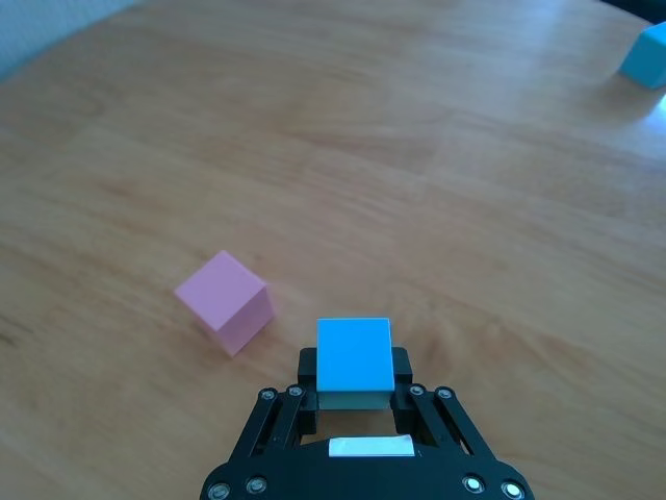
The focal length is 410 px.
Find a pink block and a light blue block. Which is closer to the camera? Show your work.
Pink block: pixel (225, 296), depth ≈ 18.1 cm
Light blue block: pixel (643, 65), depth ≈ 29.7 cm
Depths: 18.1 < 29.7
Closer: pink block
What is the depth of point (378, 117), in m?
0.293
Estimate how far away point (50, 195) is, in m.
0.261
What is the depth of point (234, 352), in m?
0.196
